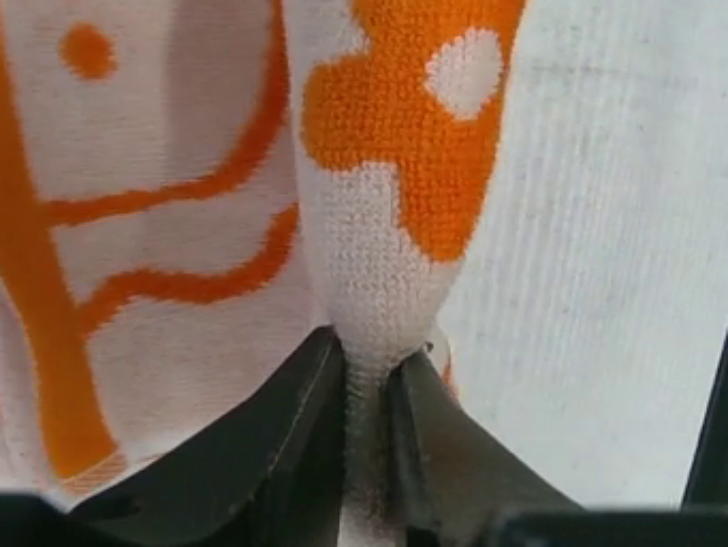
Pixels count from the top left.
Operator: Depth to the spot at column 334, row 107, please. (Unit: millimeters) Reply in plain English.
Robot: It's about 122 millimeters away.
Operator: Camera distance of the cloth at column 144, row 163, in millimeters? Reply in plain English.
Robot: The depth is 192 millimeters.
Operator: In this picture, how far from the camera is the spot at column 434, row 191, in millimeters? Reply in plain English.
Robot: Its depth is about 123 millimeters.
Operator: camera to the spot at column 308, row 165 distance pls
(Unit: millimeters) Reply in plain English.
Robot: Depth: 127 millimeters.
Operator: Could you figure out which of the spot at column 282, row 377 and the spot at column 238, row 210 is farther away? Reply in plain English.
Robot: The spot at column 238, row 210.
Operator: Which object lies further away from the lens, the spot at column 167, row 148 or the spot at column 515, row 122? Reply in plain English.
Robot: The spot at column 515, row 122 is the more distant one.
Operator: The cloth at column 144, row 163 to the spot at column 238, row 210, how far, in millimeters? Reply in plain English.
Robot: It comes to 24 millimeters.
